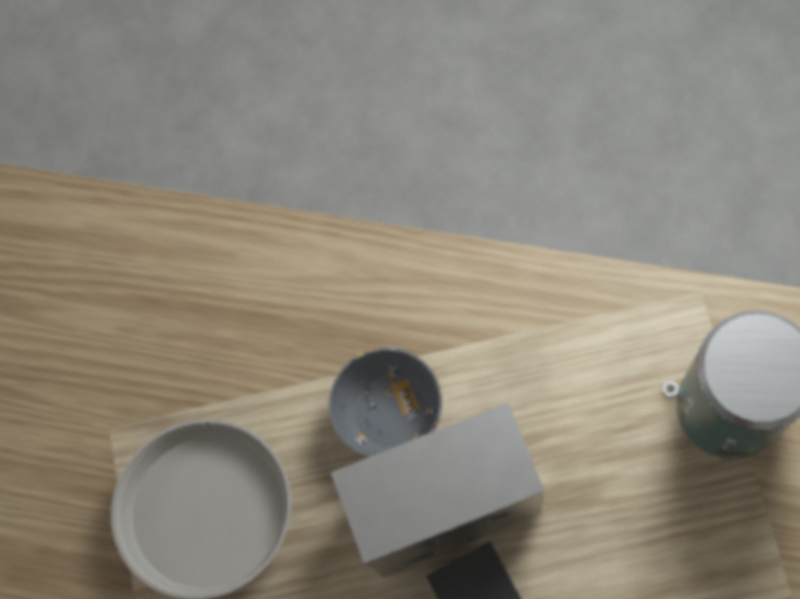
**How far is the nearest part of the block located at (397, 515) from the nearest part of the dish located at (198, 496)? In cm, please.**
~4cm.

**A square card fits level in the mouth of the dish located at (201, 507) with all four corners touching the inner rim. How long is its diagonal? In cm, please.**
~11cm.

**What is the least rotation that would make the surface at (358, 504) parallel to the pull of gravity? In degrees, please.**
~90°.

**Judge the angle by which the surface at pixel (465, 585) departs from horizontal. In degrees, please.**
~0°.

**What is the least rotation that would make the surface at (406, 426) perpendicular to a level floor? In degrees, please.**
~89°.

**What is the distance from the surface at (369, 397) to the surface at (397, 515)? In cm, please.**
~14cm.

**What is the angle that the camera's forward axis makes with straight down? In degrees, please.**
~19°.

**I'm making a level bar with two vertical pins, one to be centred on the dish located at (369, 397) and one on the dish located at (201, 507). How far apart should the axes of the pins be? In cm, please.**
~14cm.

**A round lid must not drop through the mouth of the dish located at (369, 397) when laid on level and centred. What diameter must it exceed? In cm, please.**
~7cm.

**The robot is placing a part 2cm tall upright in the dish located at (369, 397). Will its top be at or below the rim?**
Yes.

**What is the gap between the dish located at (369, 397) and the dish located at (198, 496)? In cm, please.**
~4cm.

